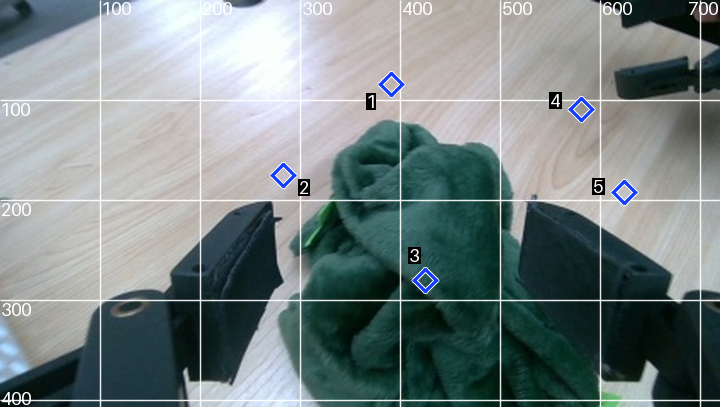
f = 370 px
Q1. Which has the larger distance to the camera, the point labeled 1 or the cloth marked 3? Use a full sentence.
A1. Of the point labeled 1 and the cloth marked 3, the camera is farther from the point labeled 1.

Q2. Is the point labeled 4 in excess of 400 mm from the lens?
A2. no

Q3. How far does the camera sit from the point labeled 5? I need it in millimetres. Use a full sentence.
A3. The distance from the camera to the point labeled 5 is 266 mm.

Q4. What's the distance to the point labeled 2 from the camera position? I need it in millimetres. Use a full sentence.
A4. The distance between the lens and the point labeled 2 is 274 mm.

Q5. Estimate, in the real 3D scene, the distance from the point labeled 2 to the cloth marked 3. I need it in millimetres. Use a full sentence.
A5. The point labeled 2 and the cloth marked 3 sit about 166 mm from each other.

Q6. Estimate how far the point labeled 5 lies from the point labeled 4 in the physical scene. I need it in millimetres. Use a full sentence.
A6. Measured in 3D, the distance from the point labeled 4 to the point labeled 5 is 86 mm.

